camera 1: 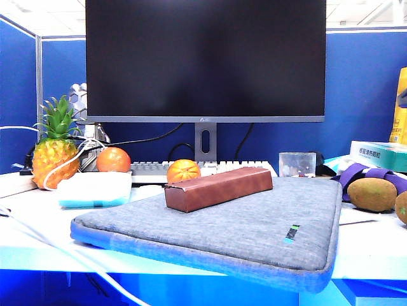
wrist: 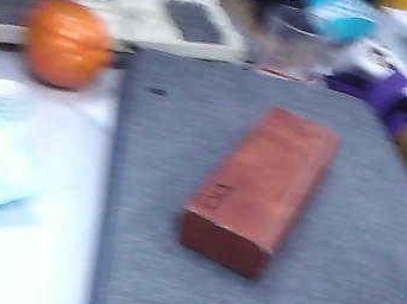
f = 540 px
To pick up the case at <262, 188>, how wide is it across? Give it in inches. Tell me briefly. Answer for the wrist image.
2.7 in, roughly.

